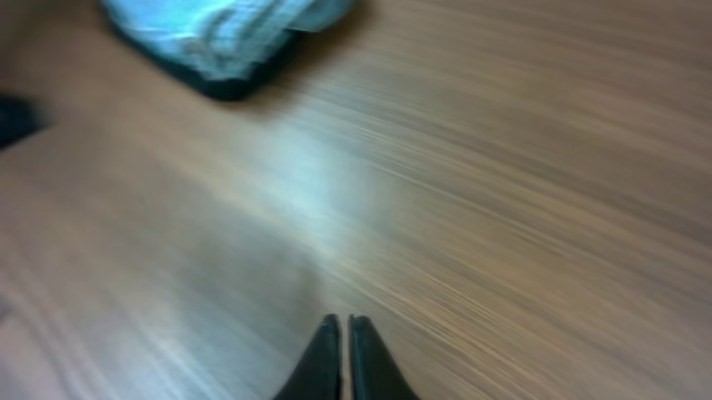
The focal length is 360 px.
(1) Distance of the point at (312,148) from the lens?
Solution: Looks like 35.8 centimetres.
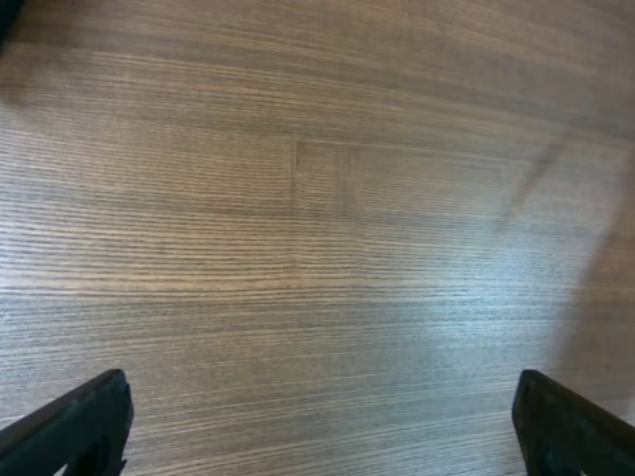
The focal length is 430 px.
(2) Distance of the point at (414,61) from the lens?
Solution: Looks like 32.0 centimetres.
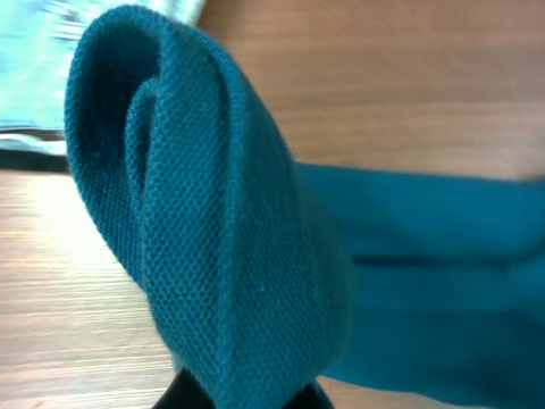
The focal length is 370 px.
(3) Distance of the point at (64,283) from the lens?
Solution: Looks like 29.7 centimetres.
